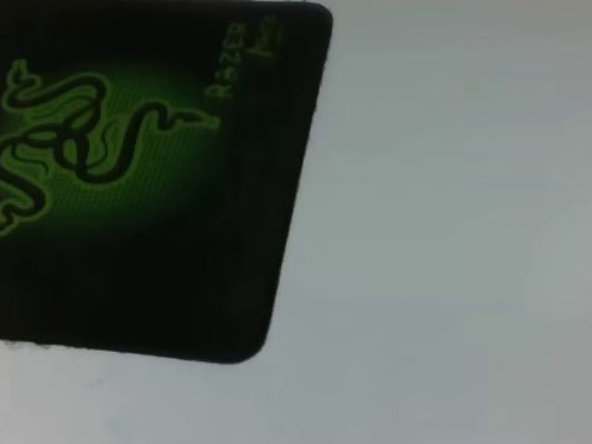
point (578, 216) z distance from camera (meters) ... 0.454
point (104, 161) behind point (176, 416) (depth) (meters) ... 0.103
measured depth of point (207, 256) (meters) ... 0.453
measured distance point (104, 161) to point (364, 440) (meters) ... 0.226
